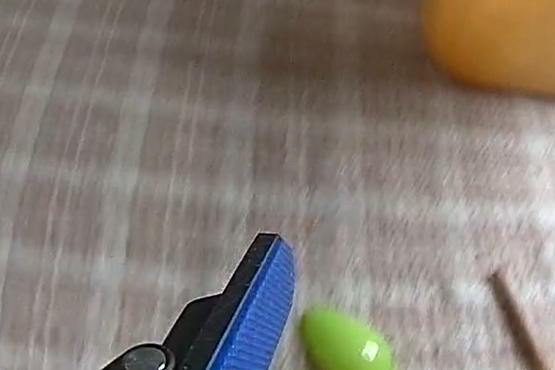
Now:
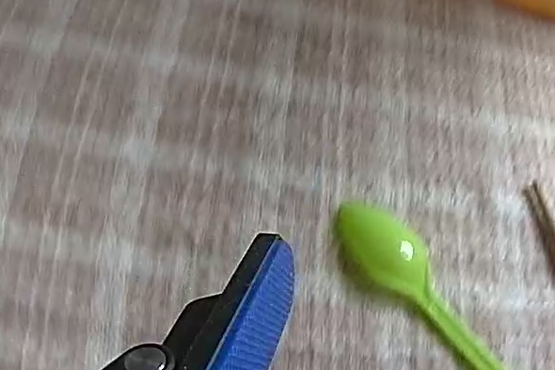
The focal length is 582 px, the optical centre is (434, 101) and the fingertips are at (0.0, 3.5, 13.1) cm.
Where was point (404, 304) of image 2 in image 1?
out of view
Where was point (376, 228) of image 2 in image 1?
[340, 331]
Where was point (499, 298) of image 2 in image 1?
out of view
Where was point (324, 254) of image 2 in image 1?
[291, 359]
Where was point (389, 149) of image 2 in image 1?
[349, 251]
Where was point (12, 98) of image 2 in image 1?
out of view
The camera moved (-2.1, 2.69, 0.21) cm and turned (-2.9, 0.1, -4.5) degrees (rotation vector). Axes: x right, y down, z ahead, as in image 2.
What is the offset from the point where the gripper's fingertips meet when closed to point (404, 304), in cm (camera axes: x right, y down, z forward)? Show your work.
In image 1: out of view, so can't triangulate
Depth by eye ≈ 19.8 cm
Right of the camera ≈ -1.1 cm
Down from the camera ≈ 7.2 cm
From the fingertips = (right, down, depth) - fingertips = (-1.1, 7.2, 19.8) - (0.0, 3.5, 13.1) = (-1.1, 3.7, 6.7) cm
Would the fingertips close on that exact spot? no
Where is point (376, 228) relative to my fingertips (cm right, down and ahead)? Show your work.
In image 1: (340, 331)
Lens distortion: too large to triangulate
Depth by eye ≈ 20.2 cm
Right of the camera = (x - centre x) * depth / focal length = (376 - 434) * 20.2 / 582 = -2.0 cm
Down from the camera = (y - centre y) * depth / focal length = (228 - 101) * 20.2 / 582 = 4.4 cm
From the fingertips = (right, down, depth) - fingertips = (-2.0, 4.4, 20.2) - (0.0, 3.5, 13.1) = (-2.0, 0.9, 7.1) cm
Would the fingertips close on that exact spot? no
